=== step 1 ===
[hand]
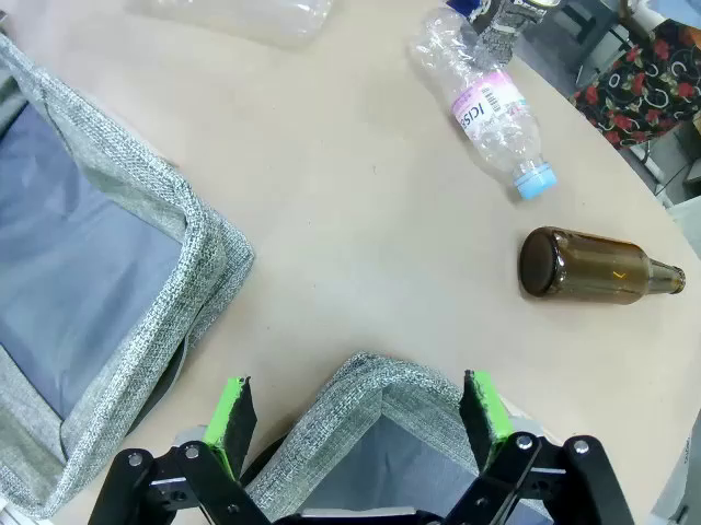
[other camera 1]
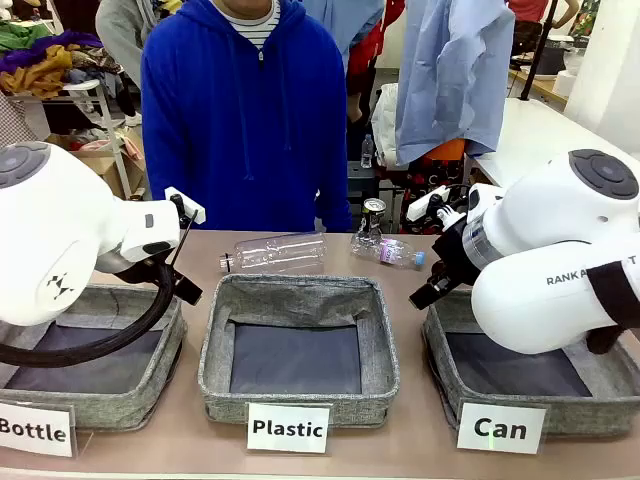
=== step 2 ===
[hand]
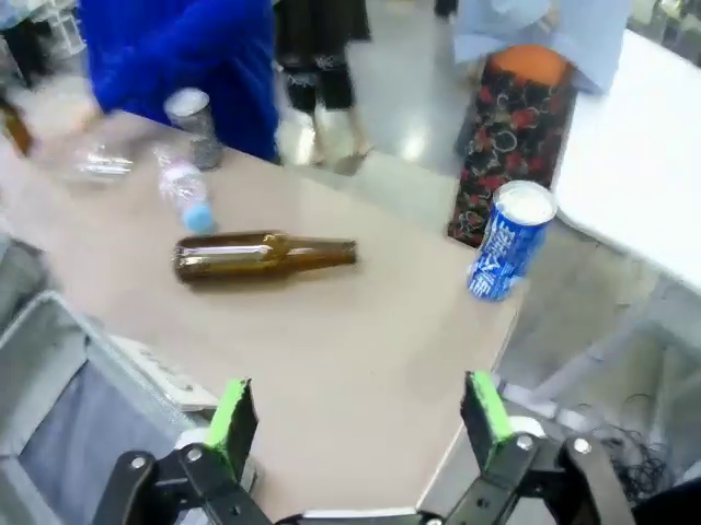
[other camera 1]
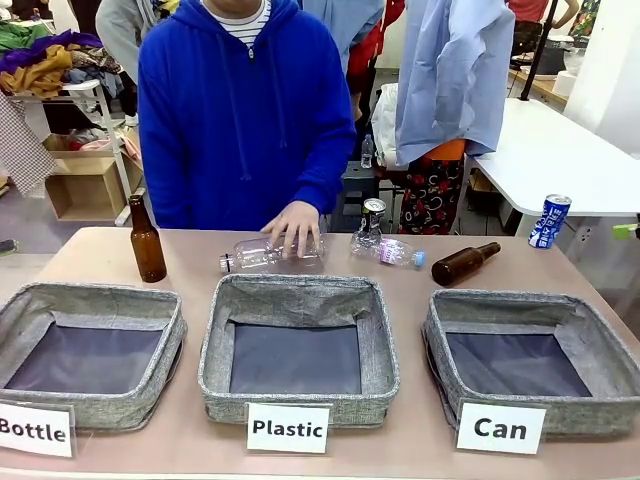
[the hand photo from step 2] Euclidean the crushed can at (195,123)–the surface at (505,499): 51.9 cm
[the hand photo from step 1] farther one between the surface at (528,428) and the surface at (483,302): The surface at (483,302)
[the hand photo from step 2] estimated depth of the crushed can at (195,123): 46.4 cm
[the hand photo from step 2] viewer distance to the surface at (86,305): 41.1 cm
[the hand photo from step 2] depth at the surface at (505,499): 7.2 cm
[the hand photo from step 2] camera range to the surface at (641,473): 96.4 cm
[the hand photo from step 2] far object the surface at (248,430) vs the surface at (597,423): The surface at (597,423)
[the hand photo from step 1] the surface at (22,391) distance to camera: 21.2 cm
